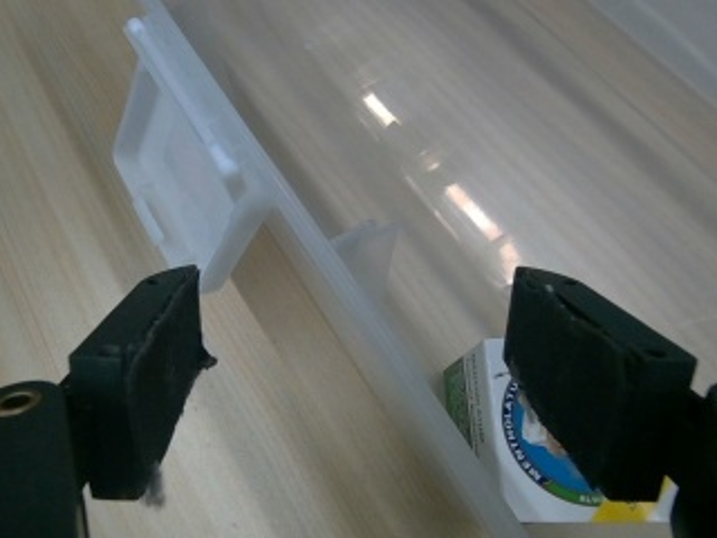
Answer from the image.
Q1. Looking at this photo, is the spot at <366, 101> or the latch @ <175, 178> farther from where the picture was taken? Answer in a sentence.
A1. The spot at <366, 101> lies farther out.

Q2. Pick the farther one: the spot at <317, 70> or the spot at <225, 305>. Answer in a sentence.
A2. The spot at <317, 70> is more distant.

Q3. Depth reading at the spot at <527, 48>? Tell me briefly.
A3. About 10.1 inches.

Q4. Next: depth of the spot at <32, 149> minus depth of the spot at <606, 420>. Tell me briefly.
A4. by 6.2 inches

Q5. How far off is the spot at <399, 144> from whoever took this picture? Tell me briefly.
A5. Roughly 9.2 inches.

